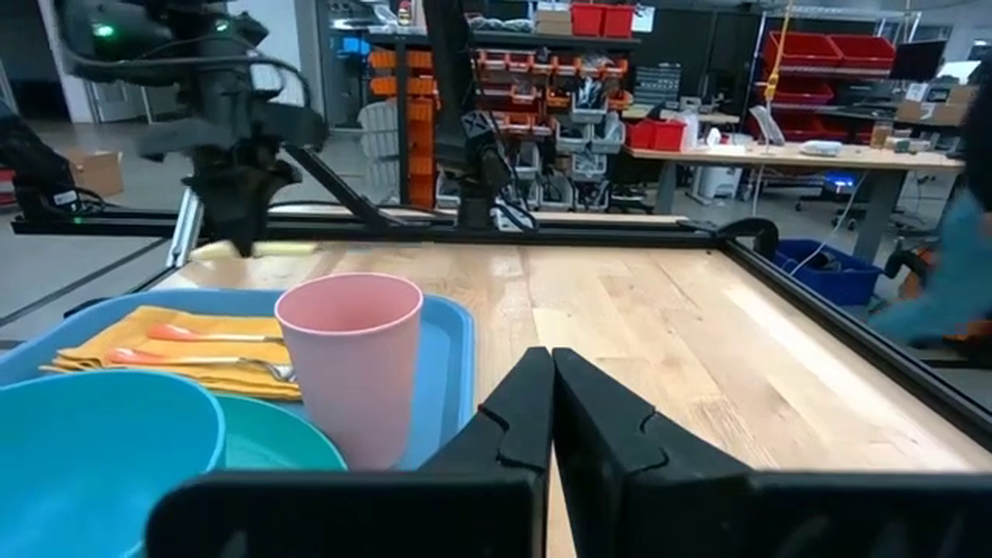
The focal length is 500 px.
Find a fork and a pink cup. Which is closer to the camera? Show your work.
Fork: at (121, 355), depth ≈ 36.8 cm
Pink cup: at (349, 312), depth ≈ 30.7 cm
Compare the depths: 30.7 < 36.8
Closer: pink cup
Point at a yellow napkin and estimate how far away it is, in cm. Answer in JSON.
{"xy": [245, 380], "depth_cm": 36.0}
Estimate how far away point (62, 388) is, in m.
0.241
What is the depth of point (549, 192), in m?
2.185
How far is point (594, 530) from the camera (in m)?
0.071
